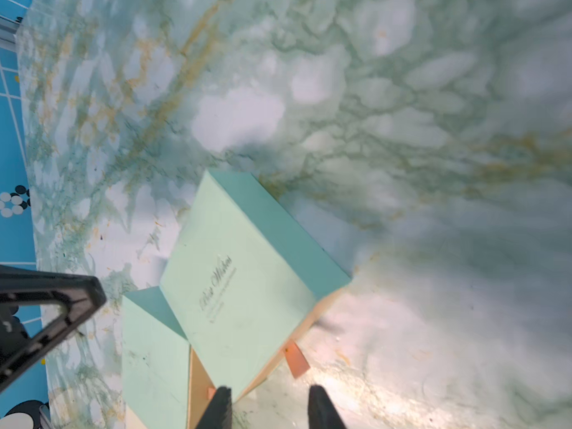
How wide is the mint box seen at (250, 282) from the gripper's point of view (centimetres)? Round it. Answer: 9 centimetres
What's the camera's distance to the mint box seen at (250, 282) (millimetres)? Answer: 137 millimetres
